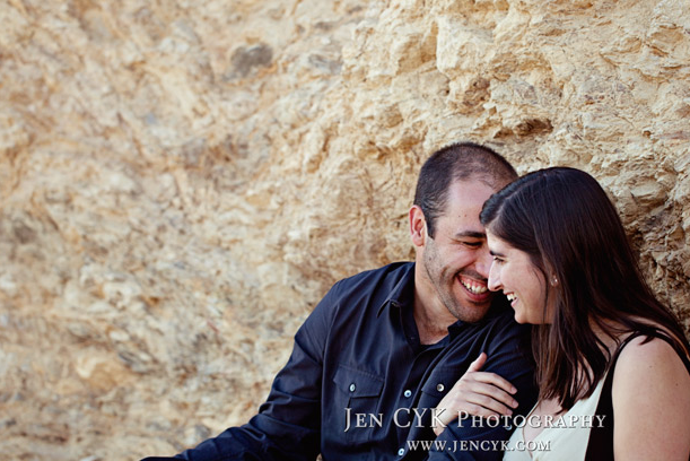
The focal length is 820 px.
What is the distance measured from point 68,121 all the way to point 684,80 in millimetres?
3448

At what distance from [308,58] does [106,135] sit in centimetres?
130

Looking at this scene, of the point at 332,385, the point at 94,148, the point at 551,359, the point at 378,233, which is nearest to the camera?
the point at 551,359

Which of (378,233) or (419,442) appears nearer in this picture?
(419,442)

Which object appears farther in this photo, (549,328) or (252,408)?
(252,408)

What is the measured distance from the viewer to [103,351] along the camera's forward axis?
15.1 ft

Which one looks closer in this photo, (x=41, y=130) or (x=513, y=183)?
(x=513, y=183)

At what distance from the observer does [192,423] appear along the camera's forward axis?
14.4ft

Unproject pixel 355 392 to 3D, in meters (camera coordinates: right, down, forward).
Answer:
(0.04, 0.62, 3.13)

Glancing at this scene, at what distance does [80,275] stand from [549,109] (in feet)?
9.21

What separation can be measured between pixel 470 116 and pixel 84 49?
247 cm

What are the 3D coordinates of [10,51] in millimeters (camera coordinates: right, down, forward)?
(-1983, -1062, 4989)

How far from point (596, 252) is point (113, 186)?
10.1ft

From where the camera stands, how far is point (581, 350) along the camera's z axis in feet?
7.92

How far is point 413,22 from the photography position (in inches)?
154

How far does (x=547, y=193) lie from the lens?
2.55 m

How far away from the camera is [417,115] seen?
381cm

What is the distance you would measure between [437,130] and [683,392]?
1841mm

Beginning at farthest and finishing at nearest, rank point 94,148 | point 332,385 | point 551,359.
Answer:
point 94,148, point 332,385, point 551,359

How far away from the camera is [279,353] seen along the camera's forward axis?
428 centimetres

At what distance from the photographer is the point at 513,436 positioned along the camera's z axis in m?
2.62

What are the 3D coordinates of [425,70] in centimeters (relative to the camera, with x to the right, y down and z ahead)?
(38, -76, 390)

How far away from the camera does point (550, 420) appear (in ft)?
8.07
